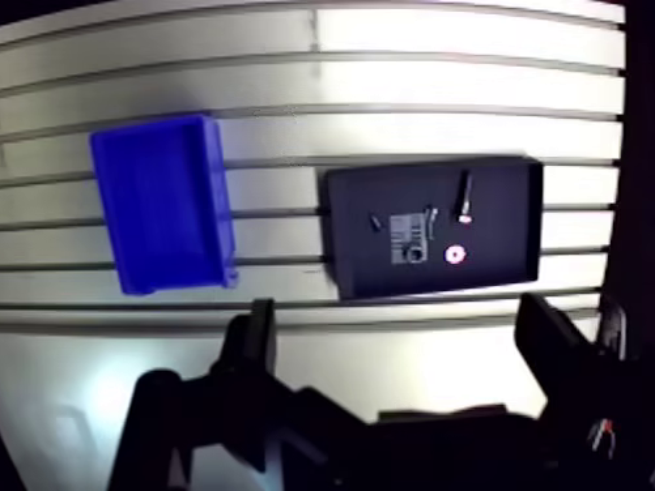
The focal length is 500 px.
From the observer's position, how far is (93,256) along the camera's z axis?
0.498 meters

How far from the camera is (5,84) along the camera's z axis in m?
0.430

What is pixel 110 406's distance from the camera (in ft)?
1.806

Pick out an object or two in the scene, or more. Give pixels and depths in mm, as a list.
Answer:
- blue bin (157,203): 478 mm
- black tray (513,229): 495 mm

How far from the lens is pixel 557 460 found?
0.258ft

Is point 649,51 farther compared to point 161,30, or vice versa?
point 649,51

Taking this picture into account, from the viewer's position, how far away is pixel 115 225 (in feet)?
1.362

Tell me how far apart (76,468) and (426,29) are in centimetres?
69.8

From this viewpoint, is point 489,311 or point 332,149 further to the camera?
point 489,311

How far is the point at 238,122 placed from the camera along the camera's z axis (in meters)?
0.458

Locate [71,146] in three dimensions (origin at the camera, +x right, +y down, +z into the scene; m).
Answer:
(-0.261, -0.102, 0.458)

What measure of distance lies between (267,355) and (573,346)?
0.090m

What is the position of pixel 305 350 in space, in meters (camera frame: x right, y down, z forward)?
(-0.024, 0.113, 0.533)

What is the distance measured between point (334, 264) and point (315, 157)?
0.361 feet

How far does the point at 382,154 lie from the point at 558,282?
25.0 cm

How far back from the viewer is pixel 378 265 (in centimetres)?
50.2

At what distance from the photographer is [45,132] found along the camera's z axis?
0.456 meters

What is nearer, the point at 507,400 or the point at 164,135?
the point at 164,135
